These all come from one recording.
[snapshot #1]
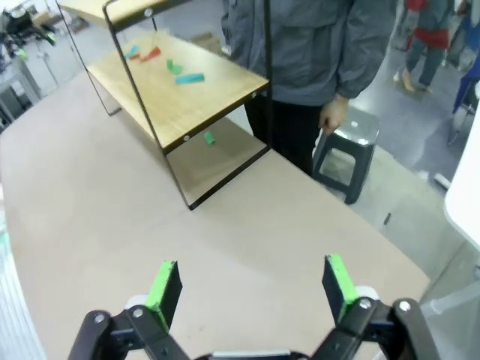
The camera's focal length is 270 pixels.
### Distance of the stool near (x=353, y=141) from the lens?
44.8 inches

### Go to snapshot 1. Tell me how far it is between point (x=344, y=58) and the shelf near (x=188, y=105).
15.3 inches

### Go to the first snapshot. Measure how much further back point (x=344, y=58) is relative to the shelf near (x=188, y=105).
5.8 inches

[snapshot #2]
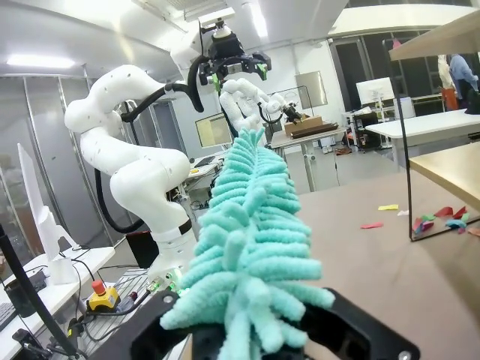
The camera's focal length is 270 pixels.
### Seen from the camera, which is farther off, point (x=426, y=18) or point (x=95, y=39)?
Point (x=426, y=18)

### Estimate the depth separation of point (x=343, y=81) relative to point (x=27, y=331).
202.6 inches

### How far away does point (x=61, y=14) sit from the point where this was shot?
66.0 inches

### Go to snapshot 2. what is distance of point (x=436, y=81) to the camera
203.1 inches

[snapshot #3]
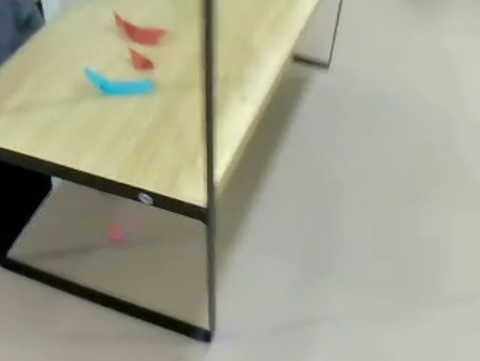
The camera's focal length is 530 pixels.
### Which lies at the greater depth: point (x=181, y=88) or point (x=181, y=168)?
Point (x=181, y=88)

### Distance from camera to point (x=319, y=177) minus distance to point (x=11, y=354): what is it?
5.7 inches

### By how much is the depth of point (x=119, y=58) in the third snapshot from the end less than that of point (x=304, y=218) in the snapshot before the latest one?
6.3 inches

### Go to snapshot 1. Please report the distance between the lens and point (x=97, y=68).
20.1 inches

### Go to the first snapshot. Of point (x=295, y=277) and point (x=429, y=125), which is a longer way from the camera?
Point (x=429, y=125)

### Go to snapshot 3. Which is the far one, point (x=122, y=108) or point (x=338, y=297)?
Point (x=338, y=297)

